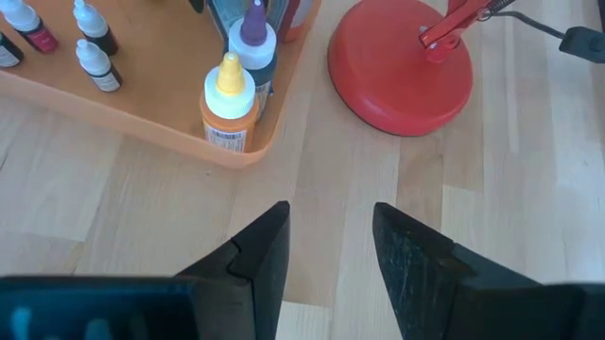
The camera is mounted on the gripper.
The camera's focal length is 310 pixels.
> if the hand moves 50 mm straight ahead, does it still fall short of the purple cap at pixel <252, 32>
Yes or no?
yes
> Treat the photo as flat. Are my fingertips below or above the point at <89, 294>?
above
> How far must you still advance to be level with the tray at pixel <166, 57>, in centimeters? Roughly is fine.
about 18 cm
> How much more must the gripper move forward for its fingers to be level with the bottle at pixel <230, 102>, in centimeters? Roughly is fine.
about 7 cm
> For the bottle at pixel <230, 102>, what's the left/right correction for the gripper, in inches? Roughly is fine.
2 in left
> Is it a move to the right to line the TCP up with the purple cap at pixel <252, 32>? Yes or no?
no
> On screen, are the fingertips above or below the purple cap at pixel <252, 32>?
below
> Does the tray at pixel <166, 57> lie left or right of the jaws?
left
